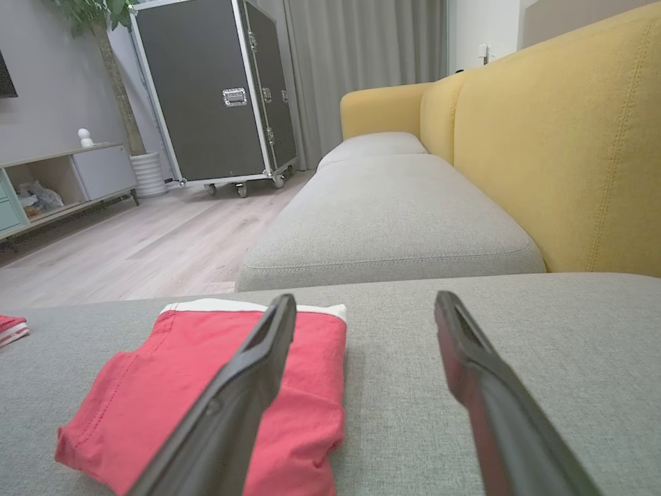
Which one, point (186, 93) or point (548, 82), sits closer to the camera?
point (548, 82)

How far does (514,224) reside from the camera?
629mm

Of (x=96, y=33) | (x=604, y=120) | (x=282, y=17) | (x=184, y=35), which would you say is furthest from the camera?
(x=282, y=17)

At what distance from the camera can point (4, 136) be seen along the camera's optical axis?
7.492 feet

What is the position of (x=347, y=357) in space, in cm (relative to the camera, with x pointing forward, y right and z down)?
(28.6, 1.4, 9.3)

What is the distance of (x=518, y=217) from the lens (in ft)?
2.312

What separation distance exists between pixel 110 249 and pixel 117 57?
6.829ft

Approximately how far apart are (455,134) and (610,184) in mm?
1089

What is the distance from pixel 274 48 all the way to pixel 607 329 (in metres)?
3.250

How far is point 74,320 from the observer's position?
434mm

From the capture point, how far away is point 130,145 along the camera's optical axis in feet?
10.275

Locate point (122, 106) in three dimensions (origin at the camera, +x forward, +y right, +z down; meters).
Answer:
(3.009, -1.687, -1.142)

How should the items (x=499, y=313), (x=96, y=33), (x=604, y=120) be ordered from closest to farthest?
(x=499, y=313), (x=604, y=120), (x=96, y=33)

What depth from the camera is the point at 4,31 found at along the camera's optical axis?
2323 millimetres

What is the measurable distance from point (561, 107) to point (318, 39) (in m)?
3.183

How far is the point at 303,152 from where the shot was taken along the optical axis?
360.6 centimetres

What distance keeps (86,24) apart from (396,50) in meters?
2.482

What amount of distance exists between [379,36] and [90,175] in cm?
257.6

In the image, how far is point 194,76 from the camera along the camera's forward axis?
7.998 ft

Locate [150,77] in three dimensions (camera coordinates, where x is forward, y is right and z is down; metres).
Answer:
(2.471, -1.194, -1.133)

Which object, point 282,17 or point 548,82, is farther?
point 282,17

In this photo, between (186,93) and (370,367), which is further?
(186,93)

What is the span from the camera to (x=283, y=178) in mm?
3110
